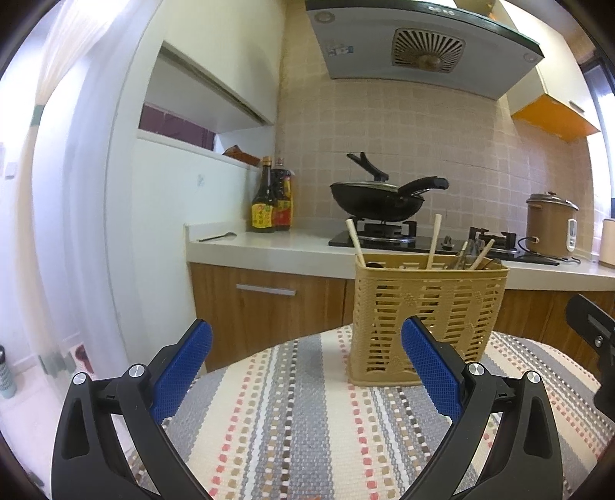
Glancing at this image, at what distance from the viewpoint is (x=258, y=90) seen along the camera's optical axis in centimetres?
79.9

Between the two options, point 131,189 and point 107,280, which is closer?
point 107,280

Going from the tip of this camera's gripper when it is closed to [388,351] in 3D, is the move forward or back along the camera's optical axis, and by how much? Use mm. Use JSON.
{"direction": "forward", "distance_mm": 102}

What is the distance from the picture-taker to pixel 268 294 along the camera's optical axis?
528mm

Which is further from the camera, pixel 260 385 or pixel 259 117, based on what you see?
pixel 259 117

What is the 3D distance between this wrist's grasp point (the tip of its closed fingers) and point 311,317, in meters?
0.399

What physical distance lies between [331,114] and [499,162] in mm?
870

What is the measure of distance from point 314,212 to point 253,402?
3.037ft

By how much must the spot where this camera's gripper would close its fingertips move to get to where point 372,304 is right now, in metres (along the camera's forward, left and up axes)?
(0.093, -0.064, -0.013)

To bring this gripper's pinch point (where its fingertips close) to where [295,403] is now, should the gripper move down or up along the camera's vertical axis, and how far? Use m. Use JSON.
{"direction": "down", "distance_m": 0.126}

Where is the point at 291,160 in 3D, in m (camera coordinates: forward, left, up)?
(1.052, 0.075, 0.442)

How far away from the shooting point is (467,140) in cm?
83.1

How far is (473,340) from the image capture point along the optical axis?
22.0 centimetres

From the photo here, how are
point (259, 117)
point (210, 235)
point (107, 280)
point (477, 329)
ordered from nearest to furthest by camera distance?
point (477, 329), point (107, 280), point (210, 235), point (259, 117)

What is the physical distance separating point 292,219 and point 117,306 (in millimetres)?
855

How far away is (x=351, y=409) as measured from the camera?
0.684ft

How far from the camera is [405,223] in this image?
28.79 inches

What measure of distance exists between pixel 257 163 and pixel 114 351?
35.56 inches

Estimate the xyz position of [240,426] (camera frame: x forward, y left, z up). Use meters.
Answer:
(0.181, 0.066, -0.169)

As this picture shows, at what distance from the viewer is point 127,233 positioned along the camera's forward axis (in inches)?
14.08

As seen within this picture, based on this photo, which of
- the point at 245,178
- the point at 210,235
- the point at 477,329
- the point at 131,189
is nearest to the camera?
the point at 477,329

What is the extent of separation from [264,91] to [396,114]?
0.607 meters

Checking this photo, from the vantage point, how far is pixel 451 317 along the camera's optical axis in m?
0.216

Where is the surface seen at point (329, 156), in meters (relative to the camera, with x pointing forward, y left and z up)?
(1.008, -0.099, 0.448)

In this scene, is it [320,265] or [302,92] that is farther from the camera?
[302,92]

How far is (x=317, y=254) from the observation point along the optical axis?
1.554ft

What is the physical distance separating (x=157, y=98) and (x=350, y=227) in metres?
0.829
